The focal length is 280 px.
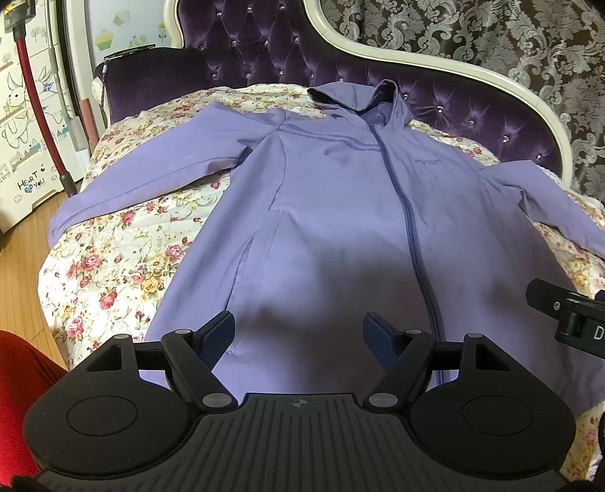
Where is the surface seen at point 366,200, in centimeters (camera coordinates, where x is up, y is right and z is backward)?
(6.0, 7.3, -29.9)

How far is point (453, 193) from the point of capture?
33.4 centimetres

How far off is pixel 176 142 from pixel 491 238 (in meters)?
0.427

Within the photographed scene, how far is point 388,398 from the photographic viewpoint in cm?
6.2

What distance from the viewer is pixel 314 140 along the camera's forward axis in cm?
37.9

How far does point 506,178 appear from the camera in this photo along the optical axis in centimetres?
36.1

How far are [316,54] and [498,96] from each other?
503 mm

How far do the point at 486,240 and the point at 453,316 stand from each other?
12.2 cm

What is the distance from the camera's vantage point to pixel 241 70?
0.728m

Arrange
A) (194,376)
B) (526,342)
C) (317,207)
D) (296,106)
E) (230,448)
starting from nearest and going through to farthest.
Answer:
(230,448)
(194,376)
(526,342)
(317,207)
(296,106)

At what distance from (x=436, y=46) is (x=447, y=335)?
2.292ft

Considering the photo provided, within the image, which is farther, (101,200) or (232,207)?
(101,200)

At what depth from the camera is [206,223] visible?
0.255 m

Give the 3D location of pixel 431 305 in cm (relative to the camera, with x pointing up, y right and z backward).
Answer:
(-4.2, 11.1, -21.7)

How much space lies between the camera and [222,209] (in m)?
0.267

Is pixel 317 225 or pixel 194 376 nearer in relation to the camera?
pixel 194 376

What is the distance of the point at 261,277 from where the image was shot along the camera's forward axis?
218mm

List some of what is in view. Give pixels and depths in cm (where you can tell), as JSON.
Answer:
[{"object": "dark purple armrest", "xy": [151, 79], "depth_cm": 59.0}, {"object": "lilac zip-up hooded jacket", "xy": [340, 212], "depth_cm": 28.3}, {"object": "red pole", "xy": [38, 106]}, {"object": "floral bedspread", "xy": [114, 272], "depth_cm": 26.4}, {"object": "white cabinet", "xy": [23, 151]}]
